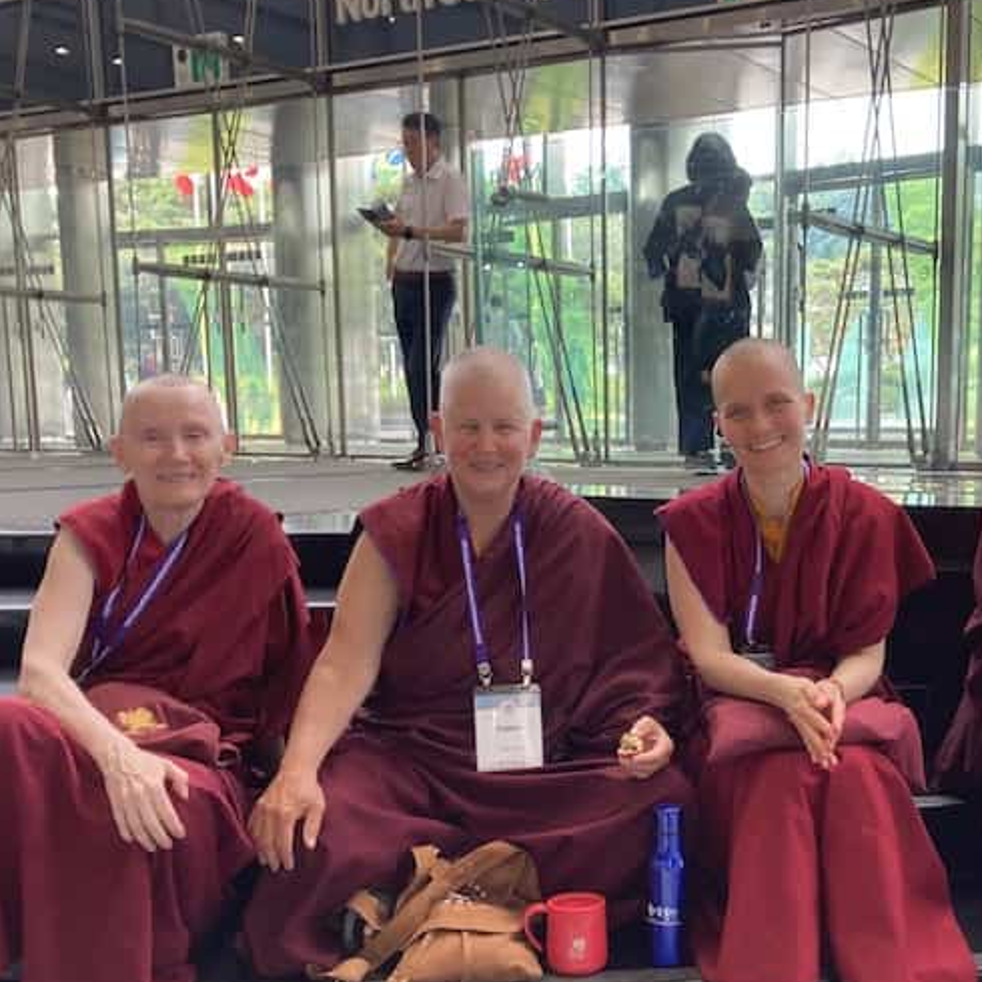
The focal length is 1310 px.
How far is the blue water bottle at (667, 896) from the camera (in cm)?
219.5
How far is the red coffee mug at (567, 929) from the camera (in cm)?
216.2
